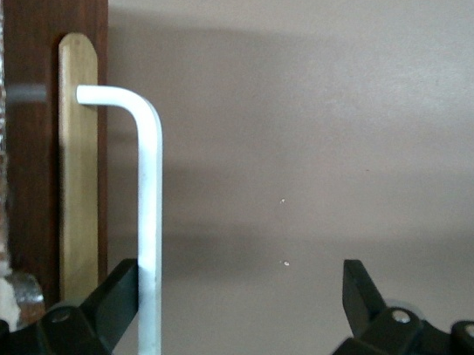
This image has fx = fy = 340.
Prompt: How far into the scene is the pale wooden strip located at (77, 173), counting from the camera?
Response: 13.7cm

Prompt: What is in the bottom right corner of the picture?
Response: A black gripper finger

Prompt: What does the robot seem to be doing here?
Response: Possibly reaching for a handle

Prompt: Should the TCP slide left or right to align with the pale wooden strip located at (77, 173)?
Response: left

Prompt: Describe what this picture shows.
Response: A curved white bar sticks out from a pale wooden strip on dark brown wood, beside a plain grey surface, with black gripper fingers at the bottom corners.

